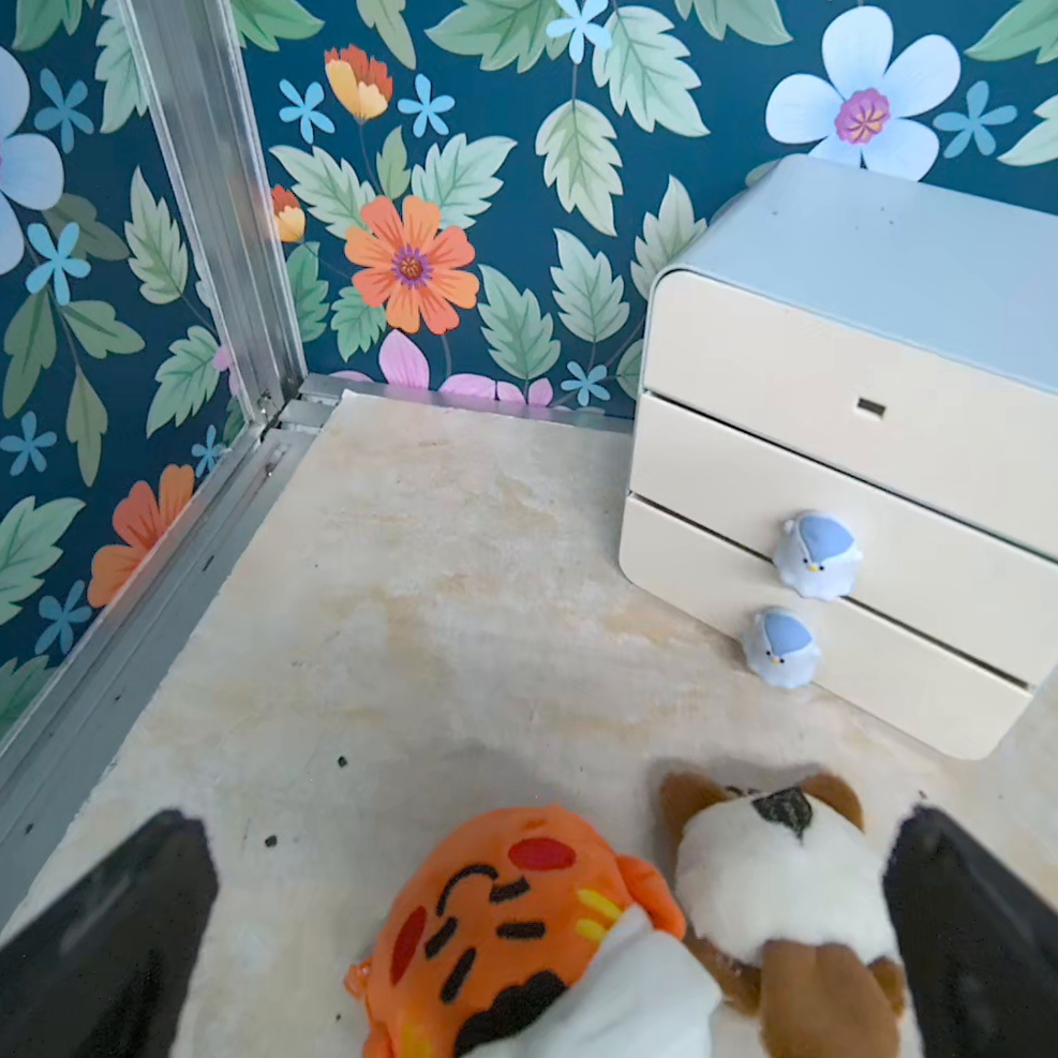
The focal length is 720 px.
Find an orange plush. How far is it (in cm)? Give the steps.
Position in the image: (519, 894)
Opposite edges: (365, 1003), (616, 854)
Span in pixels = sqrt((616 - 365)^2 + (1003 - 854)^2) = 292 px
Real span: about 8.4 cm
Depth = focal length * real span / span in pixels = 720 * 8.4 / 292 = 20.7 cm
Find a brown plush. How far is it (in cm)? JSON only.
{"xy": [825, 1006], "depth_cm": 20.9}
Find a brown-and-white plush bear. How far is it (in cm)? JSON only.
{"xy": [776, 876], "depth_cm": 23.4}
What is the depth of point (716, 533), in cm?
32.0
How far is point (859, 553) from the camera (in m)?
0.27
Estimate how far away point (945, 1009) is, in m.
0.08
